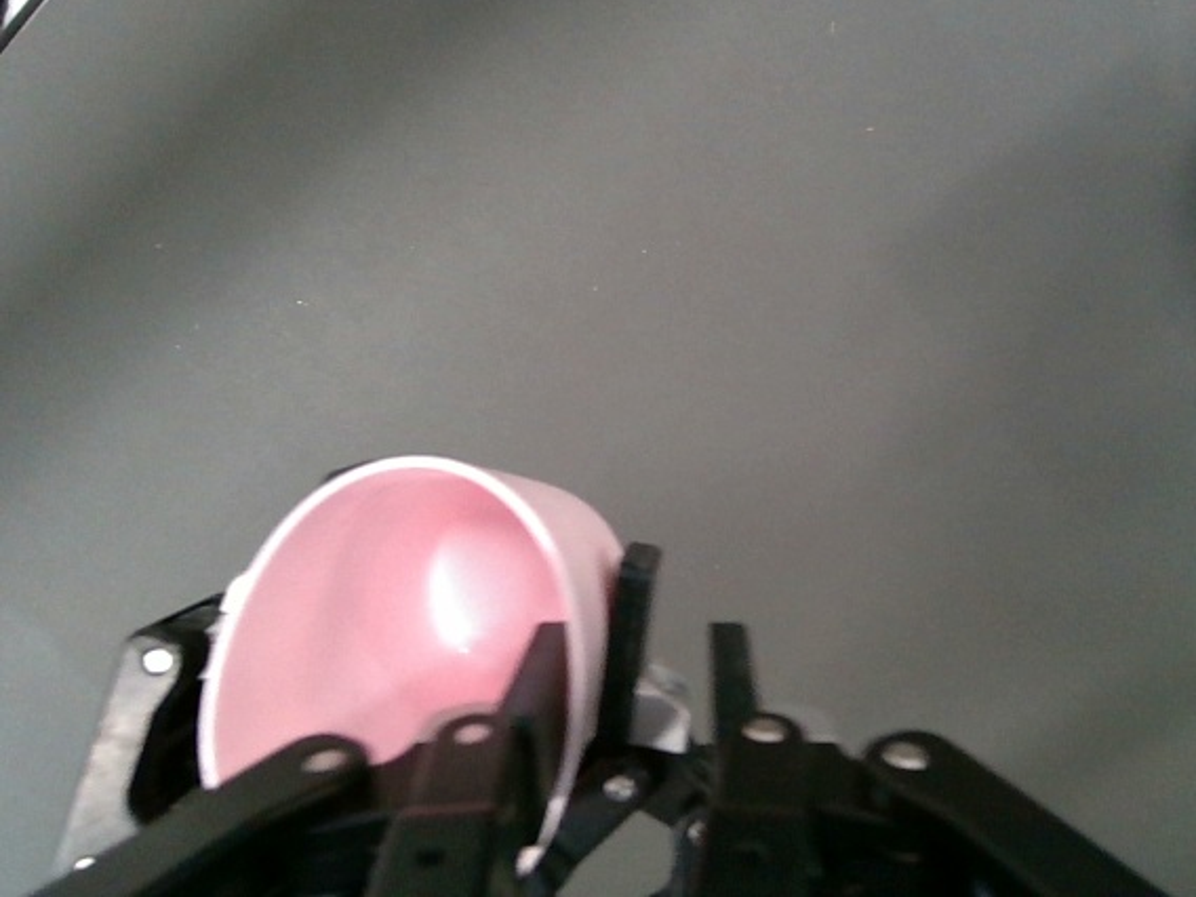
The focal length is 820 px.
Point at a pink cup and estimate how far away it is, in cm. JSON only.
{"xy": [382, 618], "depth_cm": 18.8}
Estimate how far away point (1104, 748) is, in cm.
63.2
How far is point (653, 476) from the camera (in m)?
0.592
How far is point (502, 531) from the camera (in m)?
0.200
